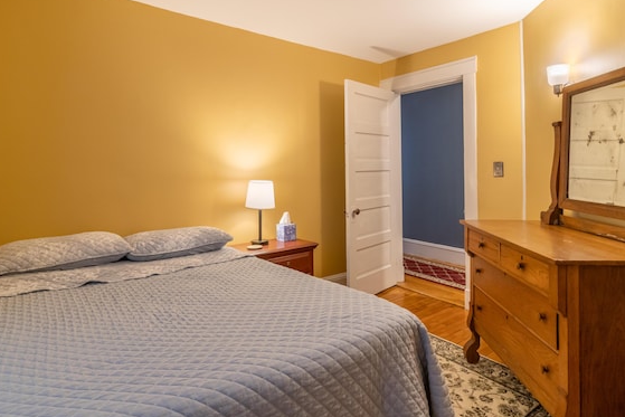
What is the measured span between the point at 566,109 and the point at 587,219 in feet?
2.20

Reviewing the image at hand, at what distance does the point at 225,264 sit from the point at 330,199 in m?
1.78

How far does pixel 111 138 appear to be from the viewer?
257 centimetres

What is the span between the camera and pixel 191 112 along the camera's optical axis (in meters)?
2.89

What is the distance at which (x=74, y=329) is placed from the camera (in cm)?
131

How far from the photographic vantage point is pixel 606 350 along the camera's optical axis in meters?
1.38

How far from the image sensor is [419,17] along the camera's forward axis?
9.35 feet

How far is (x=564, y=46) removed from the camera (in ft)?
7.62

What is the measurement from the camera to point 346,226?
12.4ft

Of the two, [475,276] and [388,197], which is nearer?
[475,276]

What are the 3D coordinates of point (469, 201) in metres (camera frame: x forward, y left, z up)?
(3.32, -1.39, 0.06)

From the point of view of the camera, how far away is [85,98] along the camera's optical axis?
2.47 meters

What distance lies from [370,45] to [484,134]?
1318 millimetres

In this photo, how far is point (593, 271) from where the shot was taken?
1372 millimetres

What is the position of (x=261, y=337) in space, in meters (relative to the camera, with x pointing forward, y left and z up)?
(1.19, 0.16, -0.40)

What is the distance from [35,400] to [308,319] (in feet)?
2.46

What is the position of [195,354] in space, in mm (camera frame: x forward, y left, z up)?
(1090, 333, -416)

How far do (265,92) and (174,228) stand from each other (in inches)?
55.6

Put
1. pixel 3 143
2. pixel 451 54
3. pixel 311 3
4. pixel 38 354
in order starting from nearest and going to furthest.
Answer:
pixel 38 354 → pixel 3 143 → pixel 311 3 → pixel 451 54

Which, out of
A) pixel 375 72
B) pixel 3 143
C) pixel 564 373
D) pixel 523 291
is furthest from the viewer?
pixel 375 72

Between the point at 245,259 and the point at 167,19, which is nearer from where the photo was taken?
the point at 245,259

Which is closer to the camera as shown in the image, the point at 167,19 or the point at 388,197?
the point at 167,19

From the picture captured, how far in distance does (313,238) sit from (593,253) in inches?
97.2
